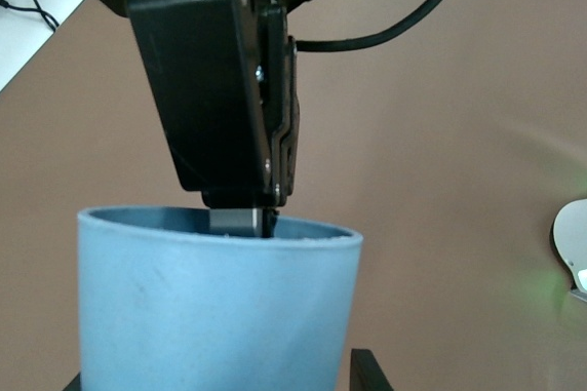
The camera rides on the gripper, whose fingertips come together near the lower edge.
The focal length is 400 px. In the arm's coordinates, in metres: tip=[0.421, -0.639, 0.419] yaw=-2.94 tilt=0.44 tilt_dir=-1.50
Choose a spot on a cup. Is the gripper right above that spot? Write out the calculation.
Cup: pixel (208, 343)
Going straight down, the gripper lands at: (236, 373)
Offset right in the picture ≈ -0.006 m
Offset up in the picture ≈ 0.007 m
Picture right, in the arm's axes = (cos(yaw), sin(yaw)) = (cos(-2.94), sin(-2.94)) = (-0.980, -0.200)
Picture up, in the arm's axes = (-sin(yaw), cos(yaw)) = (0.200, -0.980)
Move = offset right × picture right + offset up × picture up = -0.006 × (-0.980, -0.200) + 0.007 × (0.200, -0.980) = (0.007, -0.006) m
New position = tip + move = (0.421, -0.639) + (0.007, -0.006) = (0.428, -0.645) m
Length of the move = √(0.007² + (-0.006)²) = 0.009 m
Lined up (within 0.02 m)? 0.009 < 0.02, so yes
